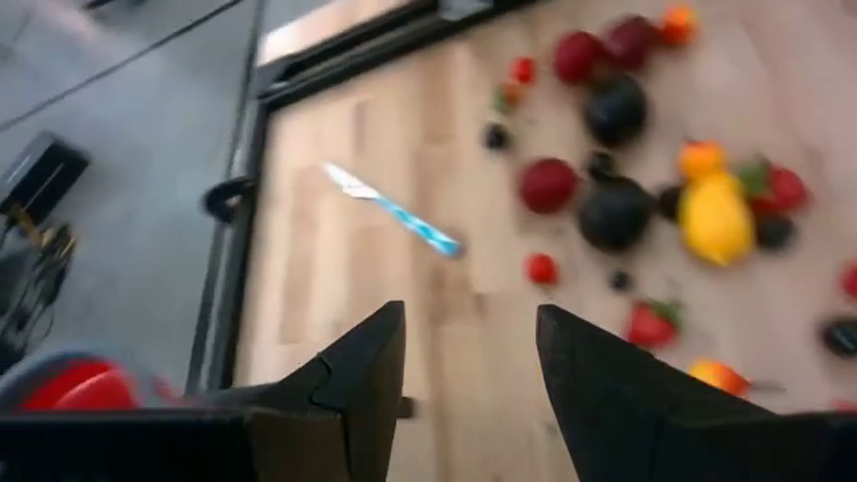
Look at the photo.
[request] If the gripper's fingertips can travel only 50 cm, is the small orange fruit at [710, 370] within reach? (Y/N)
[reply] Y.
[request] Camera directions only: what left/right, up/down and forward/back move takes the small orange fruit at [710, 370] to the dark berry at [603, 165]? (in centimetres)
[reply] left: 3.2; up: 14.3; forward: 8.9
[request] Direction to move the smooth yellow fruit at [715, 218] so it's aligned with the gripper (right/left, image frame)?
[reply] left
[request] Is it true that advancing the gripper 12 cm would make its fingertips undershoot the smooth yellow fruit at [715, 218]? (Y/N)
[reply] Y.
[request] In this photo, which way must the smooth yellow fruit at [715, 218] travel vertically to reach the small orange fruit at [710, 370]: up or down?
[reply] down
